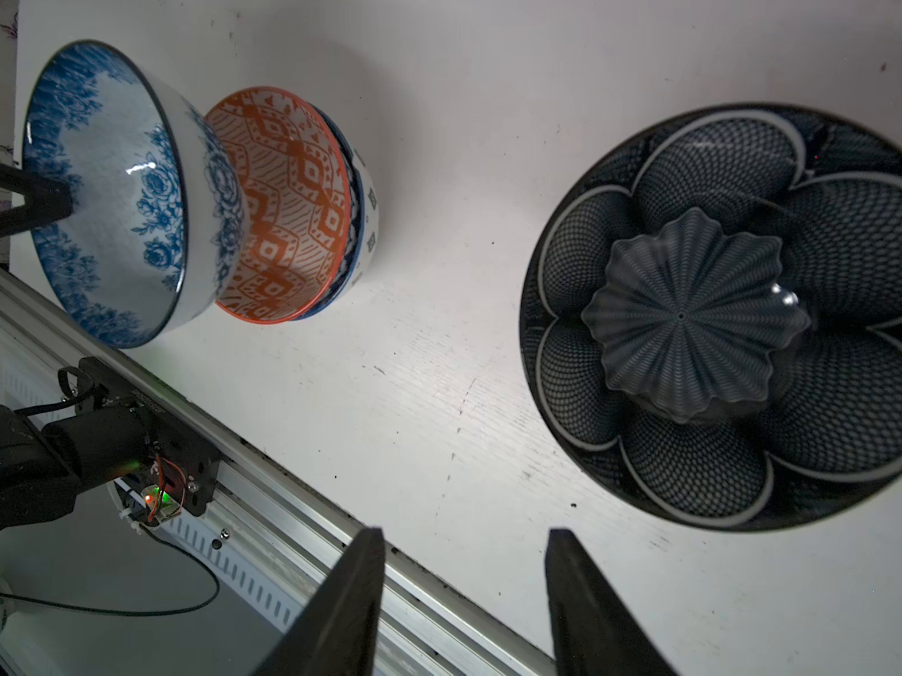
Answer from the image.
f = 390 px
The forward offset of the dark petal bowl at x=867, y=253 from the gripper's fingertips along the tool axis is 4.9 centimeters.
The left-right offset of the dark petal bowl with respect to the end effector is 12.0 centimeters to the right.
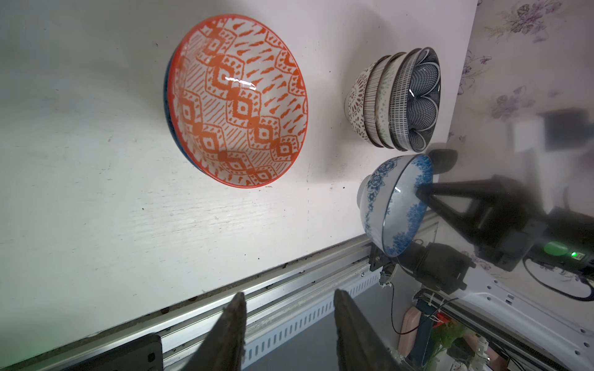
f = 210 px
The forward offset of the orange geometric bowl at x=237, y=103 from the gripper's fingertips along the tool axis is 15.3 centimeters.
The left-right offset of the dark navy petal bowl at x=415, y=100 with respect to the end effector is 17.4 centimeters to the right.
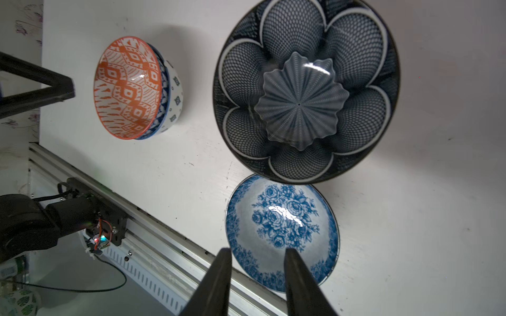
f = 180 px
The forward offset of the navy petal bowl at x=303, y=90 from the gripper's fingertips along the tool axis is 9.7 centimeters.
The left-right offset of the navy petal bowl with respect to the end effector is 4.1 centimeters to the right.
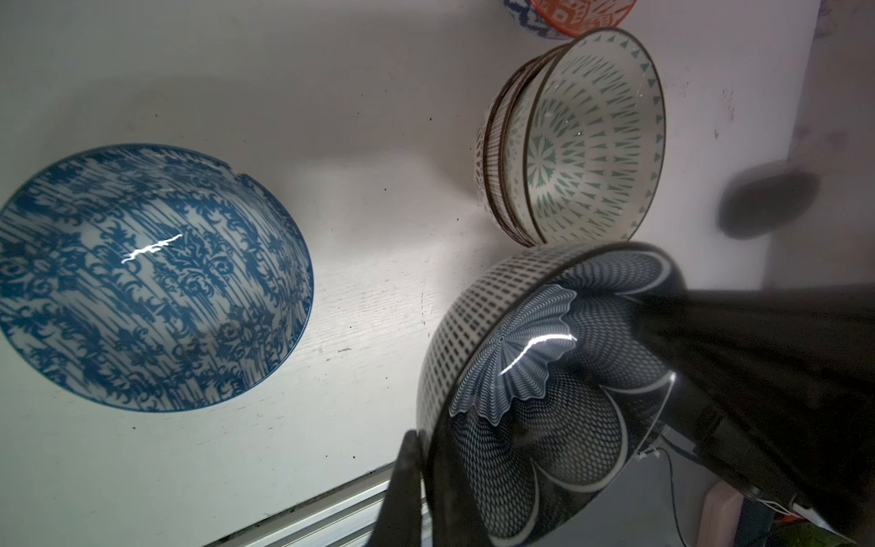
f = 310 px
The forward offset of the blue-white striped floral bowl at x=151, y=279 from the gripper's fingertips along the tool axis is 8.9 centimeters.
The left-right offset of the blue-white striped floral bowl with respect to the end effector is 15.8 centimeters to the left.
